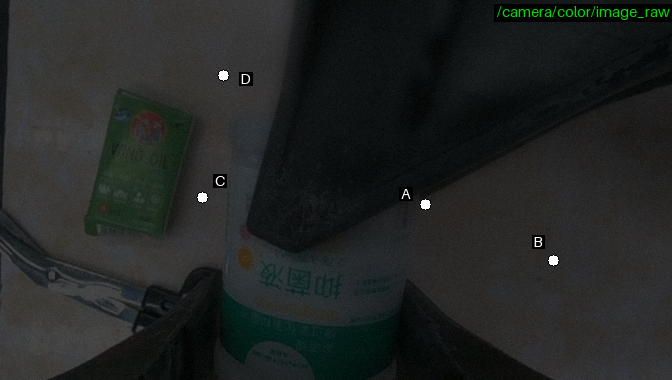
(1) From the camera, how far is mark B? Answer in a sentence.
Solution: Relative to the camera, mark B sits at a depth of 10.3 inches.
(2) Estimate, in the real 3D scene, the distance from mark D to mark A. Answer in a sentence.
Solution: The vector from mark D to mark A has a length of 4.5 inches.
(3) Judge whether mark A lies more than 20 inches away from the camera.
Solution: Nope.
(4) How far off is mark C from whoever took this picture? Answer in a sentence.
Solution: Mark C lies at roughly 9.7 inches from the camera.
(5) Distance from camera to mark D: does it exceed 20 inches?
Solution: Nope.
